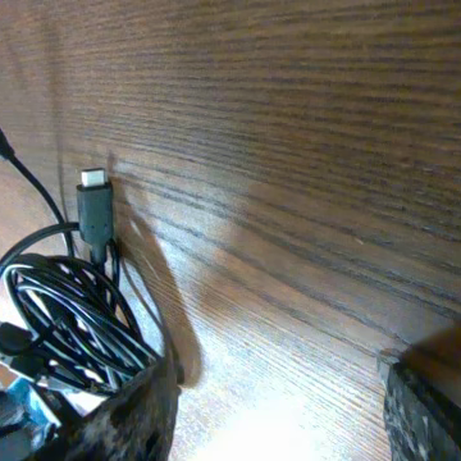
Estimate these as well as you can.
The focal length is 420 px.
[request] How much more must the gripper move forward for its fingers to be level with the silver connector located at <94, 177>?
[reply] Only counting the approach direction, the silver connector located at <94, 177> is forward of the fingertip plane by 7.9 cm.
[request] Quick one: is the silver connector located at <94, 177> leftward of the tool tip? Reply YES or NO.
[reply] YES.
